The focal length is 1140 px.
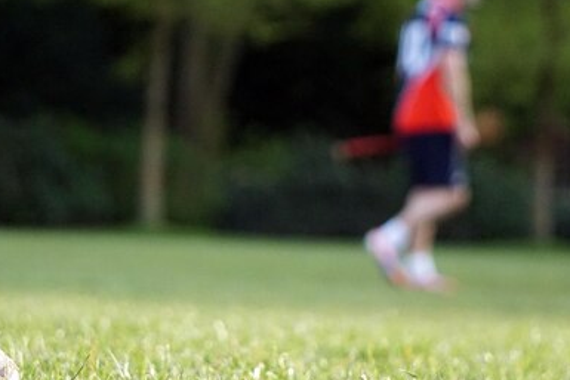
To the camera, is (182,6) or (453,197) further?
(182,6)

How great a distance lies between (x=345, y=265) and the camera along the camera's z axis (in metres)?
14.0

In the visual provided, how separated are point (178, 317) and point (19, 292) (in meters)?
2.38

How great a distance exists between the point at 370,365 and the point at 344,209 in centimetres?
2069

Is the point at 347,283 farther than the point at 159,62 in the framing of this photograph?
No

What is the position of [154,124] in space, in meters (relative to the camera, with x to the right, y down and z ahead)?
(-2.72, -1.36, 23.81)

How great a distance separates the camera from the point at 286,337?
4.73 metres

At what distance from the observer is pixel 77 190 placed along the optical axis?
2393 cm

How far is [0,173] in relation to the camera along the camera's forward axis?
75.9 feet

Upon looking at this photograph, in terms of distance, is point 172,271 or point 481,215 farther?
point 481,215

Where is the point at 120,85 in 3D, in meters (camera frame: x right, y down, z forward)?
(-4.54, -2.91, 31.53)

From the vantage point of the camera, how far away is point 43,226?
23617 mm

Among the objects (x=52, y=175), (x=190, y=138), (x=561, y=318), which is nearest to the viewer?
(x=561, y=318)

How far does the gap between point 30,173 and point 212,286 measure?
582 inches

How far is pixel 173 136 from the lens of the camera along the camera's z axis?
2656cm

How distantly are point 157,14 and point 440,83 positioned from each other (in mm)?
14775

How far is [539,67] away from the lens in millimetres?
25913

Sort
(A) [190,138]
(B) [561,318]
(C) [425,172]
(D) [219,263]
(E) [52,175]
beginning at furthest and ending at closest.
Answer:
(A) [190,138] → (E) [52,175] → (D) [219,263] → (C) [425,172] → (B) [561,318]

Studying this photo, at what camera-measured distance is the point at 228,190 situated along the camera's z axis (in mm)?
24760

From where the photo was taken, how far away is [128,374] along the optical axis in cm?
303

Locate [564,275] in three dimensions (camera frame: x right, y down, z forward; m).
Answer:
(3.45, 1.06, 14.18)

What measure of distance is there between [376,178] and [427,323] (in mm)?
18337

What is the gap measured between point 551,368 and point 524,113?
106ft
